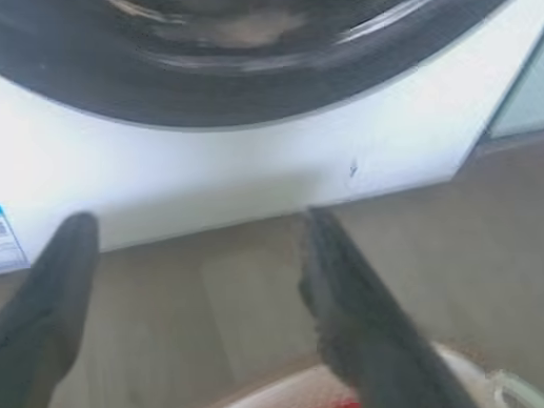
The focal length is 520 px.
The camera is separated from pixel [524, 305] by 625mm.
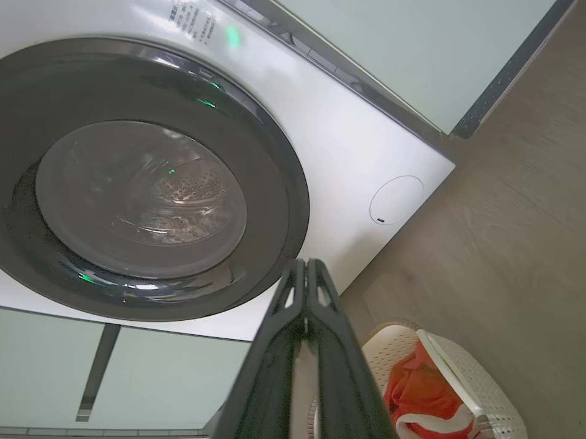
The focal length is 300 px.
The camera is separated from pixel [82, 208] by 461mm.
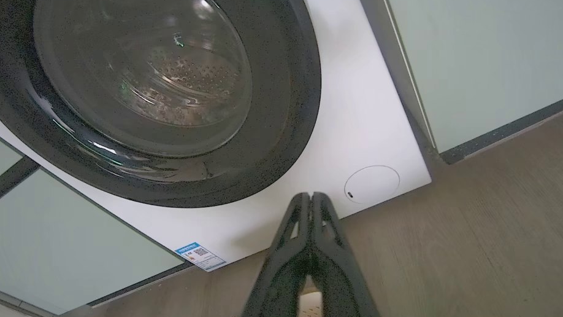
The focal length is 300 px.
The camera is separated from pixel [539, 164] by 521mm.
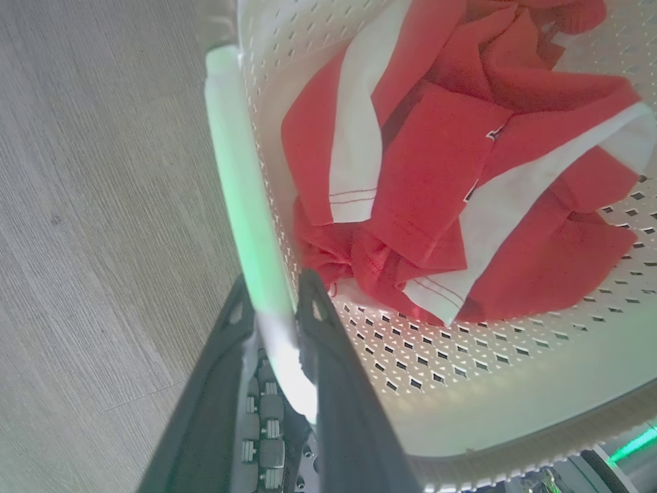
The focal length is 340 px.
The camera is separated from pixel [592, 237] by 205mm.
